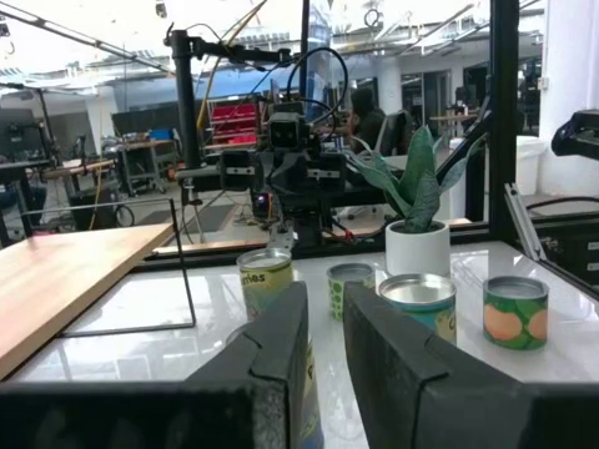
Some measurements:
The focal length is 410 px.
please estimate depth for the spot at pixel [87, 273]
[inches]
Around 13.8 inches.
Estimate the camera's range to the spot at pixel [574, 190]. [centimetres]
354.5 centimetres, roughly.
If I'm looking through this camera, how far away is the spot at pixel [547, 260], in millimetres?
Approximately 648 millimetres.
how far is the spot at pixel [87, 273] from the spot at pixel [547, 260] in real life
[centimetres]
About 65.2 centimetres.
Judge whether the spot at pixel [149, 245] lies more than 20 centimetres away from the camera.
yes
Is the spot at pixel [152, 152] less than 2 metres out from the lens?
no
